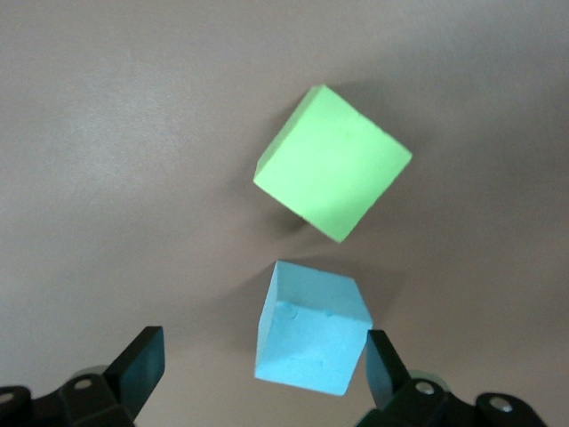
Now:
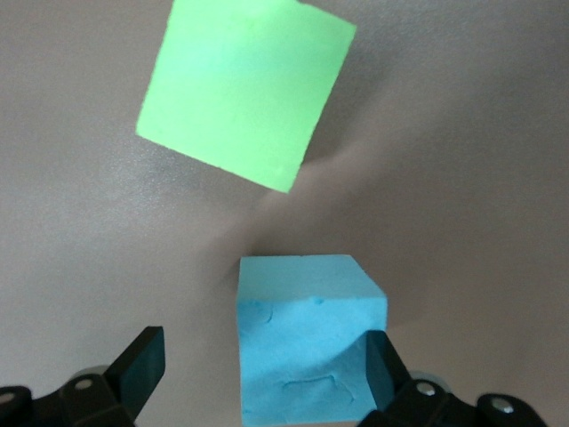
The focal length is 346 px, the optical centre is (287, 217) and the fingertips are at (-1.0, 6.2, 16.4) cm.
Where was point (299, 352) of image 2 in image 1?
[306, 341]
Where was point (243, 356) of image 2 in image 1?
[269, 333]
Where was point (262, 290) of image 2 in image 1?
[292, 294]
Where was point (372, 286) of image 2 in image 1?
[365, 310]
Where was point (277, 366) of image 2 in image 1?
[290, 346]
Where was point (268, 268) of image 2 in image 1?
[296, 275]
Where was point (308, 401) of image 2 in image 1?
[302, 373]
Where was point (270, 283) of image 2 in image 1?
[298, 290]
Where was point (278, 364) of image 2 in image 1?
[291, 345]
